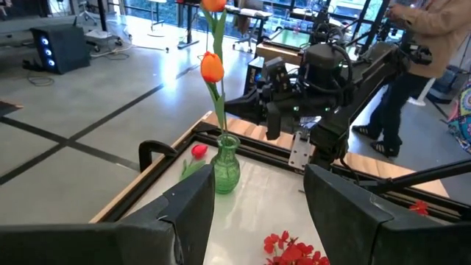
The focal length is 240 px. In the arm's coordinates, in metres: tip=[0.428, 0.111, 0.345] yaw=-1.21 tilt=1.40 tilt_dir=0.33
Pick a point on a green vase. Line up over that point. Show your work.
Green vase: pixel (225, 168)
Going straight down, the gripper lands: below the image
Gap right in the image ≈ -0.001 m
Gap up in the image ≈ 0.322 m
Image right, in the arm's axes = (cos(yaw), sin(yaw)) = (cos(-1.21), sin(-1.21)) = (0.353, -0.936)
Image up, in the arm's axes = (-sin(yaw), cos(yaw)) = (0.936, 0.353)
Move = gap right · image right + gap up · image up = -0.001 · (0.353, -0.936) + 0.322 · (0.936, 0.353) = (0.301, 0.115) m
New position = tip + move = (0.428, 0.111) + (0.301, 0.115) = (0.729, 0.226) m
Length of the move = √(0.301² + 0.115²) = 0.322 m
Lined up already (within 0.02 m)? 0.322 ≥ 0.02, so no
